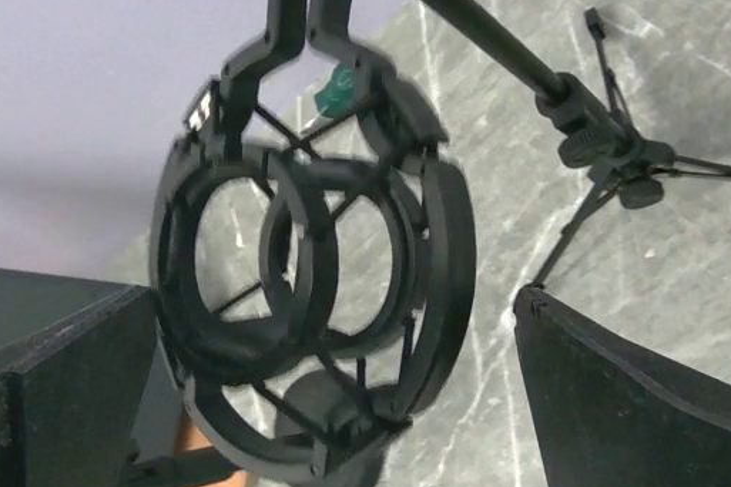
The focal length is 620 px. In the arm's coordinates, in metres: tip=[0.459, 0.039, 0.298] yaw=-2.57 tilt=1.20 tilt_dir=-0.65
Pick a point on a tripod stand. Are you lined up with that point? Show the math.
Tripod stand: pixel (653, 154)
Going straight down, the gripper lands at: (674, 320)
Gap right in the picture ≈ 0.016 m, ignoring height (the point only appears left of the landing spot because of the viewpoint)
Gap up in the picture ≈ 0.081 m
Picture right, in the arm's axes = (cos(yaw), sin(yaw)) = (cos(-2.57), sin(-2.57)) = (-0.841, -0.541)
Picture up, in the arm's axes = (-sin(yaw), cos(yaw)) = (0.541, -0.841)
Move = gap right · picture right + gap up · picture up = 0.016 · (-0.841, -0.541) + 0.081 · (0.541, -0.841) = (0.030, -0.077) m
Goal = tip + move = (0.459, 0.039) + (0.030, -0.077) = (0.489, -0.038) m
Length of the move = √(0.030² + (-0.077)²) = 0.083 m
Lined up (within 0.02 m)? 0.083 ≥ 0.02, so no
